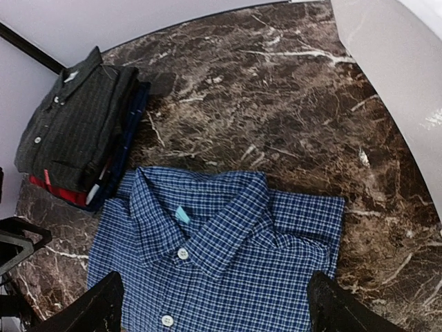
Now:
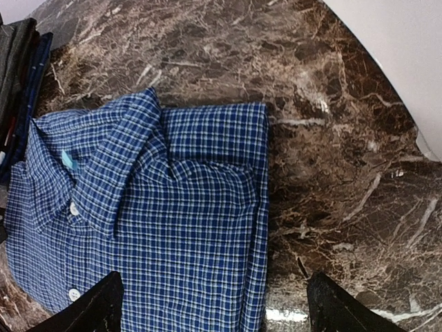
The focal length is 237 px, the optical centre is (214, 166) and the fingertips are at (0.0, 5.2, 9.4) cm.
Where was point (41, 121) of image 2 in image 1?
[149, 171]
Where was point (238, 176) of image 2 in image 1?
[322, 250]
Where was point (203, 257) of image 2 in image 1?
[286, 301]
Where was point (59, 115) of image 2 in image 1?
[172, 172]
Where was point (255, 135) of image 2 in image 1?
[335, 222]
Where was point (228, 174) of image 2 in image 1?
[315, 248]
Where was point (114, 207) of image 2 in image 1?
[228, 260]
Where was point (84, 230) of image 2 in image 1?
[189, 272]
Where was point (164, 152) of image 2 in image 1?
[271, 226]
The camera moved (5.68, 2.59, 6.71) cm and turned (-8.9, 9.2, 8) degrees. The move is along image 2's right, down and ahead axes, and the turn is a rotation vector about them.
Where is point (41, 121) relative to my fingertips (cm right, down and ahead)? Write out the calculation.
Match in image 1: (149, 171)
Lens distortion: too large to triangulate
Estimated depth ~ 20.2 cm
Right of the camera ~ -18.5 cm
Down from the camera ~ -4.8 cm
From the fingertips = (right, down, depth) - fingertips = (-18.5, -4.8, 20.2) - (0.0, 5.2, 9.4) = (-18.5, -10.0, 10.8) cm
Is that point where the fingertips would close? no
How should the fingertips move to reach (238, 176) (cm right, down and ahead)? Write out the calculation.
Match in image 1: (322, 250)
Lens distortion: too large to triangulate
Estimated depth ~ 14.4 cm
Right of the camera = (x - centre x) * depth / focal length = (238 - 214) * 14.4 / 237 = 1.5 cm
Down from the camera = (y - centre y) * depth / focal length = (176 - 166) * 14.4 / 237 = 0.6 cm
From the fingertips = (right, down, depth) - fingertips = (1.5, 0.6, 14.4) - (0.0, 5.2, 9.4) = (1.5, -4.6, 5.0) cm
Is that point where the fingertips would close? no
